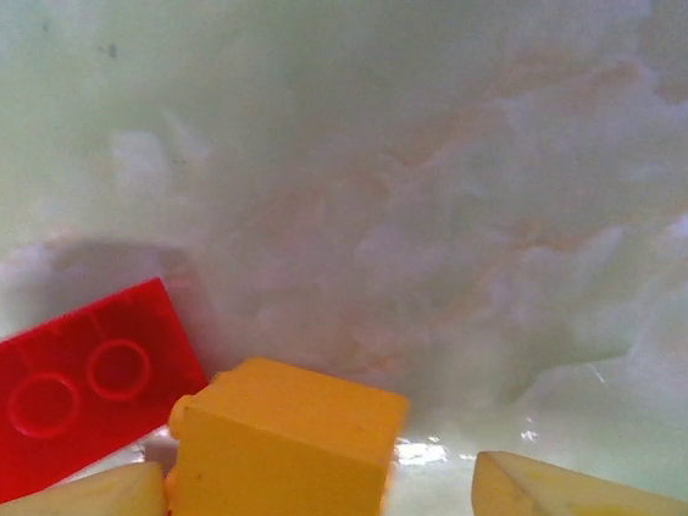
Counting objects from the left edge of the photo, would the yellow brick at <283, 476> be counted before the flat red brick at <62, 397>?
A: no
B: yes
A
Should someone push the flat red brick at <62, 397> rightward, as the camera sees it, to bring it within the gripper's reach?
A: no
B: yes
B
